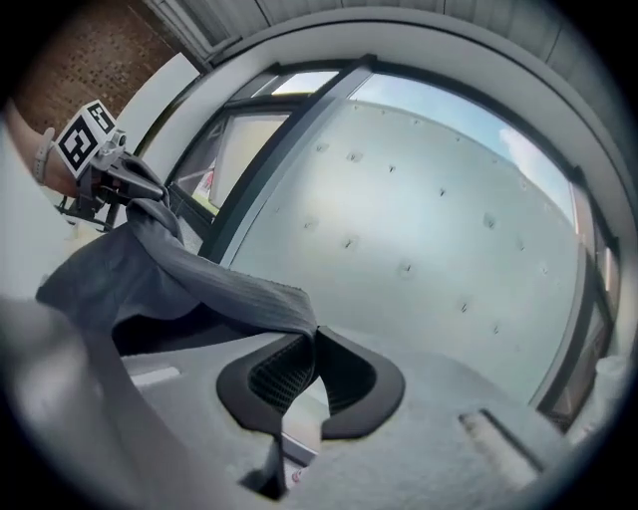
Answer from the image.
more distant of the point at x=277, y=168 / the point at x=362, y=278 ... the point at x=277, y=168
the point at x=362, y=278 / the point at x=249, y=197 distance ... 476mm
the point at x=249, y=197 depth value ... 511mm
